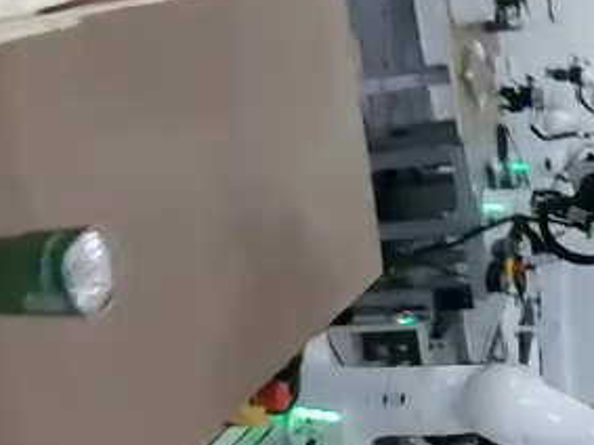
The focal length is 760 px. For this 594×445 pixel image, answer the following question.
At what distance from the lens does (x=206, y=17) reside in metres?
0.799

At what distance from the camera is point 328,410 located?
114.8 centimetres

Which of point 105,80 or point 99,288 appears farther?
point 105,80

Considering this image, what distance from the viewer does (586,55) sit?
422.7cm

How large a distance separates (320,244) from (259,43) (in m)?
0.295

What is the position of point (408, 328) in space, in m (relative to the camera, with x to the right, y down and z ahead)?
(0.459, 0.444, 3.122)

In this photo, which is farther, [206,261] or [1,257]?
[206,261]

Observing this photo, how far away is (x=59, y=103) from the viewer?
23.48 inches

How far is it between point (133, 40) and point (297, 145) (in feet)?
1.154

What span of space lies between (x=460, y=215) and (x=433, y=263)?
414 millimetres

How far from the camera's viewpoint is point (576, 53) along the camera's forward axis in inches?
167.71

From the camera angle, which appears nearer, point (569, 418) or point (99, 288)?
point (99, 288)

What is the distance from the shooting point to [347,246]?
114.3 cm

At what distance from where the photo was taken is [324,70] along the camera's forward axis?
109.5 cm

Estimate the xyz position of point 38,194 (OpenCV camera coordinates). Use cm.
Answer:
(-20.2, -2.3, 57.0)

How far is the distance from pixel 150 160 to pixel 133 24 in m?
0.127

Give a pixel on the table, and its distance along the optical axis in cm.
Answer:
[19,271], 43.1 cm

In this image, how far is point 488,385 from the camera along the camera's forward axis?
1023mm
